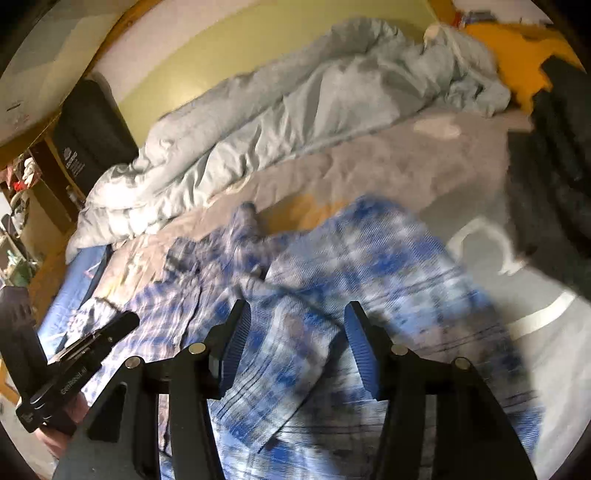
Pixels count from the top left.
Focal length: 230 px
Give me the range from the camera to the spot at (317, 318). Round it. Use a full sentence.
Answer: The photo places the spot at (317, 318) at a depth of 15 centimeters.
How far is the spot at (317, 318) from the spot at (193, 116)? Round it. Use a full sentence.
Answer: The distance separating the spot at (317, 318) and the spot at (193, 116) is roughly 59 centimeters.
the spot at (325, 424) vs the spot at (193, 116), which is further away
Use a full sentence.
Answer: Between the spot at (193, 116) and the spot at (325, 424), the one that lies farther from the camera is the spot at (193, 116).
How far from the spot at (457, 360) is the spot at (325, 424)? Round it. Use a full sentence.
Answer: A string stretched from the spot at (325, 424) to the spot at (457, 360) would measure 9 centimeters.
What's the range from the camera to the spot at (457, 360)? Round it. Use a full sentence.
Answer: Seen from the camera, the spot at (457, 360) lies at a depth of 6 centimeters.
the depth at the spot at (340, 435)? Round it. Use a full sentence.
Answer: As far as I can tell, the spot at (340, 435) is 10 centimeters from the camera.
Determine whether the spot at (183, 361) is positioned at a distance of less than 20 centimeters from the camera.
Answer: yes
